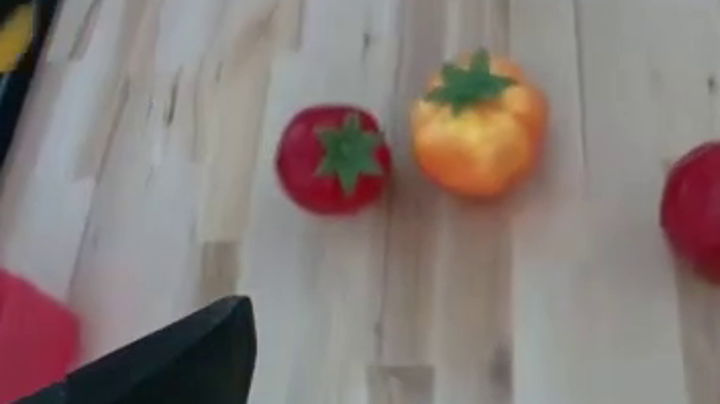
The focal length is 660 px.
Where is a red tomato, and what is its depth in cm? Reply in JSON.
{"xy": [331, 160], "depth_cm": 36.5}
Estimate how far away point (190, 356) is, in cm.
8.4
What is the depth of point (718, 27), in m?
0.405
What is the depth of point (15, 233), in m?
0.483
